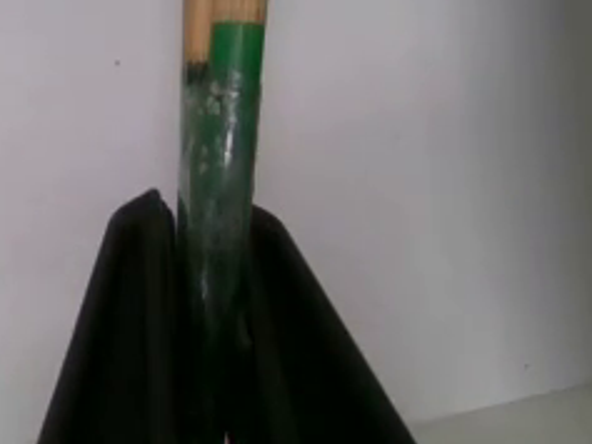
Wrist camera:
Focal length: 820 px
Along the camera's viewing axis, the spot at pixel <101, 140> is 22.7cm out.
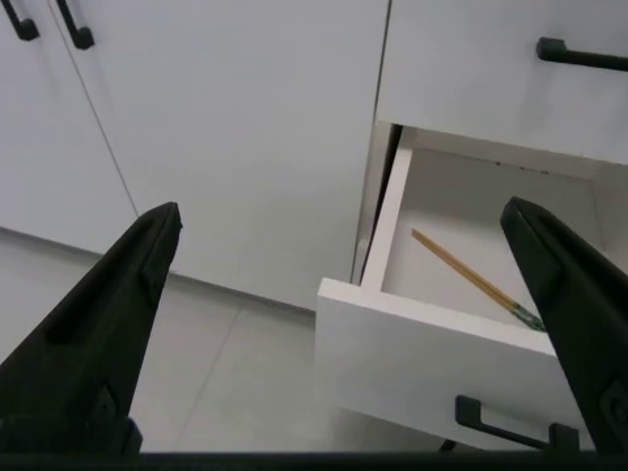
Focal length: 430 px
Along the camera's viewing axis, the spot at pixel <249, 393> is 79.0cm out.
